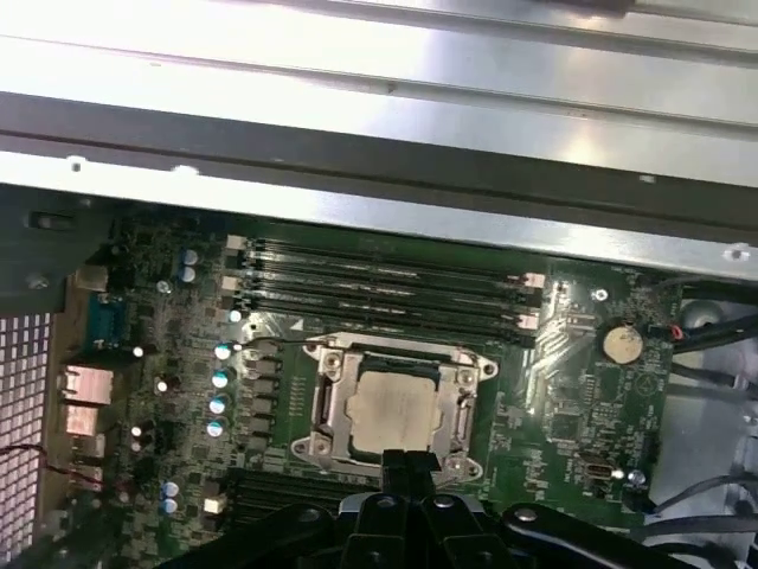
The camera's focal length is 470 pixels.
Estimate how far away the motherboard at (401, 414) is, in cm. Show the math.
Actual size ≈ 28.4 cm
Edges: (116, 384), (656, 442)
Size in the image = √((656 − 116)² + (442 − 384)²) = 543 px
Distance from the camera = focal length × actual size / size in the image = 470 × 28.4 / 543 = 24.6 cm
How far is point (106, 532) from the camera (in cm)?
25.5
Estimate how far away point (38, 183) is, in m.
0.10
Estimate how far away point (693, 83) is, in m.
0.26
